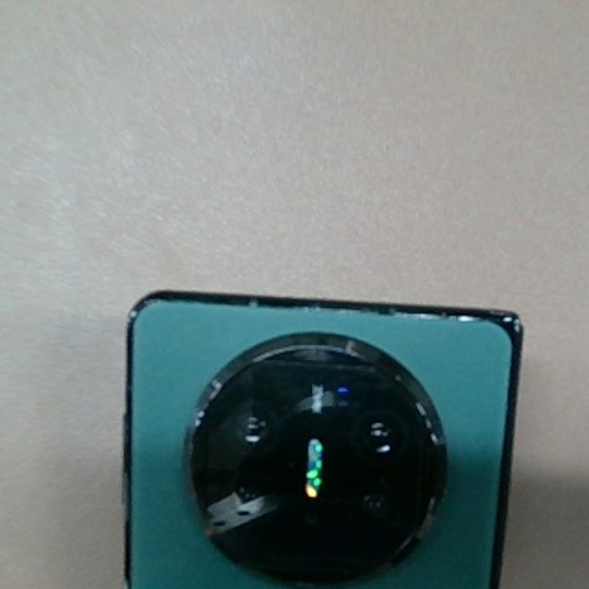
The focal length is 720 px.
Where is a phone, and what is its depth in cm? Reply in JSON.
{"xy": [318, 444], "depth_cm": 12.4}
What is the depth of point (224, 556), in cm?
13.0
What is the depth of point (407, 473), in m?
0.125
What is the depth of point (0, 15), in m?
0.156
